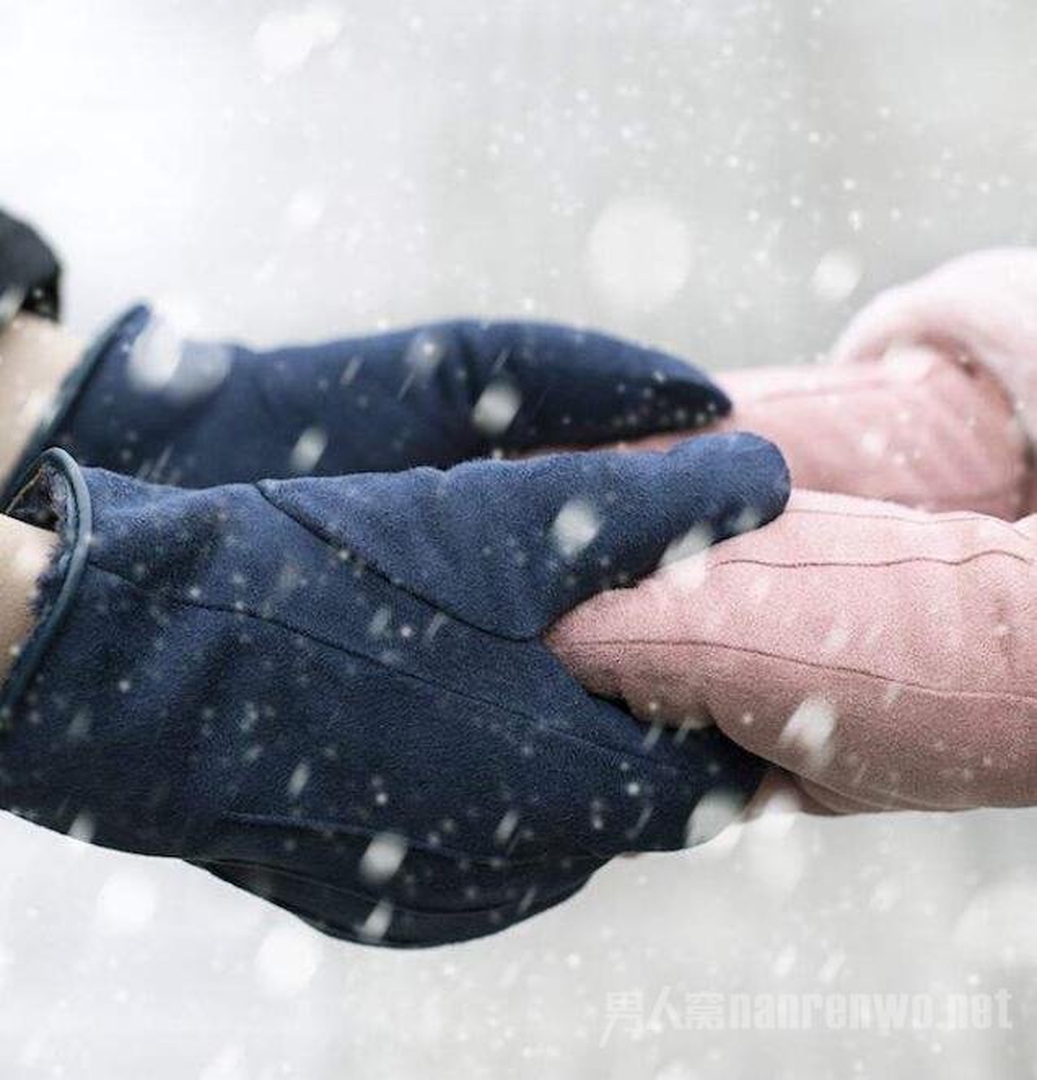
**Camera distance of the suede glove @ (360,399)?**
0.584 m.

